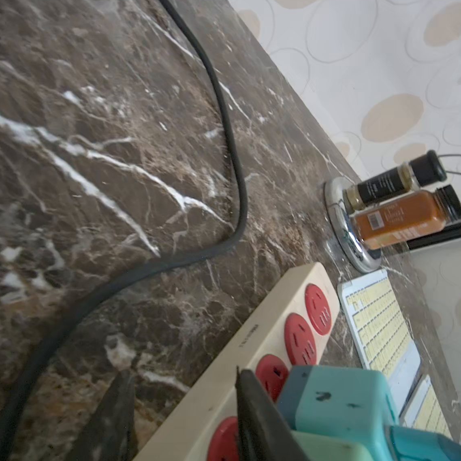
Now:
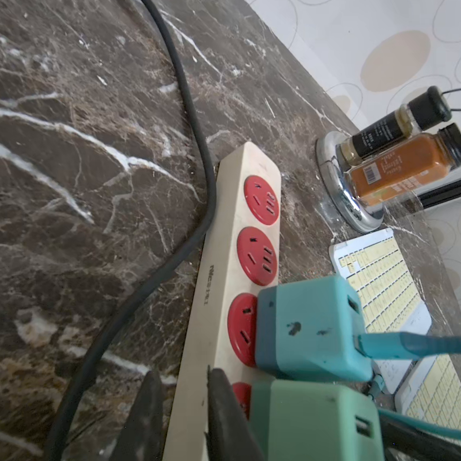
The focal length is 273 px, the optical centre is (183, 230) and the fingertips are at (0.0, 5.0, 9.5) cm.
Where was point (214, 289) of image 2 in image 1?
[252, 340]
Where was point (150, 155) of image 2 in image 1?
[199, 195]
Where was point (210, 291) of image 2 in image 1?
[248, 340]
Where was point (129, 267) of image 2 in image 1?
[187, 299]
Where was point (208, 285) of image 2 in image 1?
[247, 335]
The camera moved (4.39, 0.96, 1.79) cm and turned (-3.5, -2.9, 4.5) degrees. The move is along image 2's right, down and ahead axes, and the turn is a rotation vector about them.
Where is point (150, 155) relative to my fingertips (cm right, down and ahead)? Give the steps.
Same point in image 1: (199, 195)
Lens distortion: small
Corrected for the turn = (199, 195) rotated by (3.5, 2.9, -4.5) degrees = (210, 176)
Shift in x = 210 - 150 = 60 px
Pixels from centre = 210 - 183 = 27 px
Depth = (focal length * move right - pixels from centre * move ahead) / shift = (273 * 4.39 - 27 * 1.79) / 60 = (1198.47 - 48.33) / 60 = 1150.14 / 60 = 19.2 cm
Right of the camera: about -2.3 cm
Down from the camera: about -4.9 cm
From the fingertips = (right, down, depth) - fingertips = (-2.3, -4.9, 19.2) - (0.0, 5.0, 9.5) = (-2.3, -9.9, 9.7) cm
Between the fingers? no
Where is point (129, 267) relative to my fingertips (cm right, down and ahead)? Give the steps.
Same point in image 1: (187, 299)
Lens distortion: small
Corrected for the turn = (187, 299) rotated by (3.5, 2.9, -4.5) degrees = (205, 281)
Shift in x = 205 - 129 = 76 px
Pixels from centre = 205 - 183 = 22 px
Depth = (focal length * move right - pixels from centre * move ahead) / shift = (273 * 4.39 - 22 * 1.79) / 76 = (1198.47 - 39.38) / 76 = 1159.09 / 76 = 15.3 cm
Right of the camera: about -3.0 cm
Down from the camera: about 1.9 cm
From the fingertips = (right, down, depth) - fingertips = (-3.0, 1.9, 15.3) - (0.0, 5.0, 9.5) = (-3.0, -3.1, 5.8) cm
Between the fingers? no
